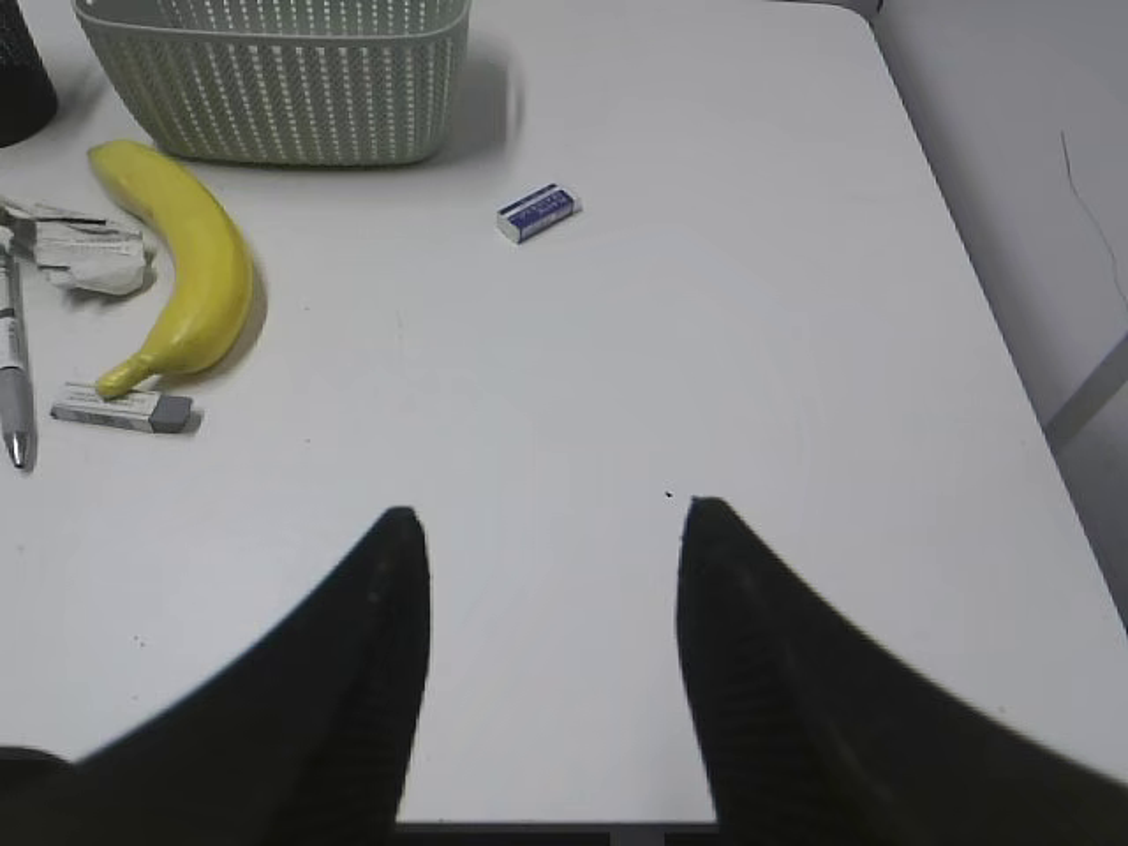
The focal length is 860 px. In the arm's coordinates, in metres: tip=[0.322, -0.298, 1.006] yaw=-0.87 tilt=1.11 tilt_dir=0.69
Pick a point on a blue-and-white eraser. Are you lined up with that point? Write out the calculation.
Blue-and-white eraser: at (554, 203)
Where the gripper would land if it went straight down: below the image
Offset right in the image ≈ 0.008 m
Offset up in the image ≈ 0.332 m
Image right, in the arm's axes = (cos(yaw), sin(yaw)) = (cos(-0.87), sin(-0.87)) = (0.645, -0.764)
Image up, in the arm's axes = (-sin(yaw), cos(yaw)) = (0.764, 0.645)
Move = offset right × image right + offset up × image up = 0.008 × (0.645, -0.764) + 0.332 × (0.764, 0.645) = (0.259, 0.208) m
New position = tip + move = (0.322, -0.298) + (0.259, 0.208) = (0.581, -0.090) m
Length of the move = √(0.259² + 0.208²) = 0.332 m
Lined up (within 0.02 m)? 0.332 ≥ 0.02, so no
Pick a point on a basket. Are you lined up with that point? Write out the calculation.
Basket: at (335, 83)
Where the gripper would land if it went straight down: below the image
Offset right in the image ≈ -0.108 m
Offset up in the image ≈ 0.359 m
Image right, in the arm's axes = (cos(yaw), sin(yaw)) = (cos(-0.87), sin(-0.87)) = (0.645, -0.764)
Image up, in the arm's axes = (-sin(yaw), cos(yaw)) = (0.764, 0.645)
Move = offset right × image right + offset up × image up = -0.108 × (0.645, -0.764) + 0.359 × (0.764, 0.645) = (0.205, 0.314) m
New position = tip + move = (0.322, -0.298) + (0.205, 0.314) = (0.527, 0.016) m
Length of the move = √(0.205² + 0.314²) = 0.375 m
Lined up (within 0.02 m)? 0.375 ≥ 0.02, so no
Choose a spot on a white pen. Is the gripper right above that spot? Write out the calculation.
White pen: at (18, 423)
Where the gripper would land if it went straight down: below the image
Offset right in the image ≈ -0.229 m
Offset up in the image ≈ 0.177 m
Image right, in the arm's axes = (cos(yaw), sin(yaw)) = (cos(-0.87), sin(-0.87)) = (0.645, -0.764)
Image up, in the arm's axes = (-sin(yaw), cos(yaw)) = (0.764, 0.645)
Move = offset right × image right + offset up × image up = -0.229 × (0.645, -0.764) + 0.177 × (0.764, 0.645) = (-0.012, 0.289) m
New position = tip + move = (0.322, -0.298) + (-0.012, 0.289) = (0.310, -0.009) m
Length of the move = √((-0.012)² + 0.289²) = 0.289 m
Lined up (within 0.02 m)? 0.289 ≥ 0.02, so no
